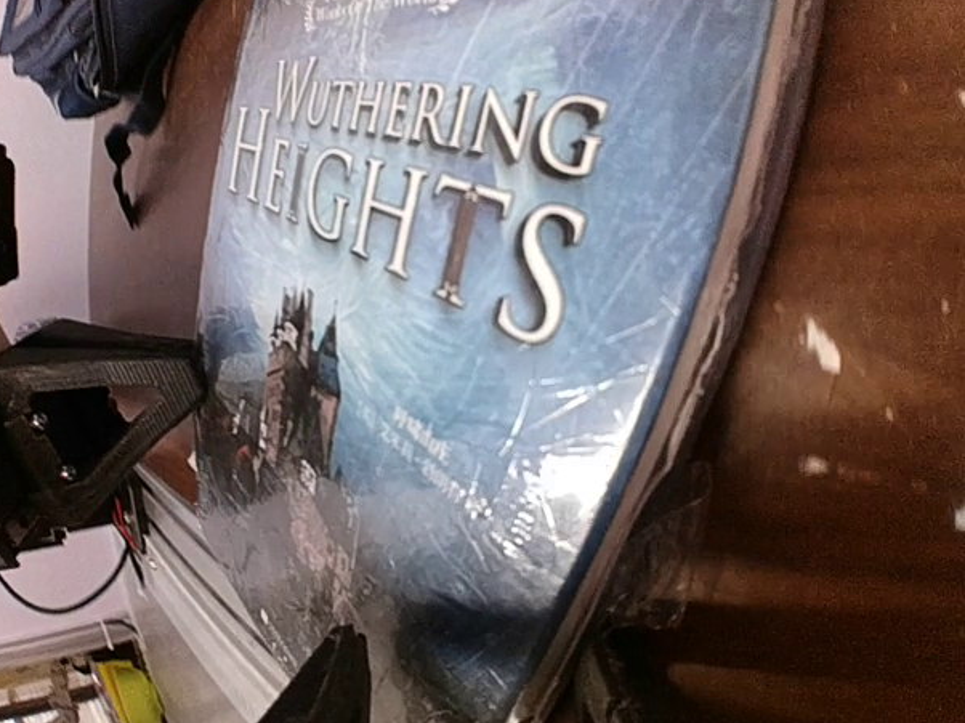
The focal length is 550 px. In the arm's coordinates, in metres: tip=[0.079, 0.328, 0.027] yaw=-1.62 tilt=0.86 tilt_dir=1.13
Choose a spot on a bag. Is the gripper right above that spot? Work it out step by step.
Bag: pixel (61, 47)
Going straight down, the gripper lands at: (468, 651)
Gap right in the image ≈ -0.331 m
Gap up in the image ≈ 0.257 m
Image right, in the arm's axes = (cos(yaw), sin(yaw)) = (cos(-1.62), sin(-1.62)) = (-0.049, -0.999)
Image up, in the arm's axes = (-sin(yaw), cos(yaw)) = (0.999, -0.049)
Move = gap right × image right + gap up × image up = -0.331 × (-0.049, -0.999) + 0.257 × (0.999, -0.049) = (0.273, 0.318) m
Target = tip + move = (0.079, 0.328) + (0.273, 0.318) = (0.352, 0.646) m
Distance to move = √(0.273² + 0.318²) = 0.419 m
Lined up (within 0.02 m)? 0.419 ≥ 0.02, so no
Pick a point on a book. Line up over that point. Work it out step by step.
Book: pixel (496, 194)
Going straight down, the gripper lands at: (468, 651)
Gap right in the image ≈ 0.012 m
Gap up in the image ≈ 0.079 m
Image right, in the arm's axes = (cos(yaw), sin(yaw)) = (cos(-1.62), sin(-1.62)) = (-0.049, -0.999)
Image up, in the arm's axes = (-sin(yaw), cos(yaw)) = (0.999, -0.049)
Move = gap right × image right + gap up × image up = 0.012 × (-0.049, -0.999) + 0.079 × (0.999, -0.049) = (0.078, -0.016) m
Target = tip + move = (0.079, 0.328) + (0.078, -0.016) = (0.157, 0.312) m
Distance to move = √(0.078² + (-0.016)²) = 0.080 m
Lined up to begin with (within 0.02 m)? 0.080 ≥ 0.02, so no
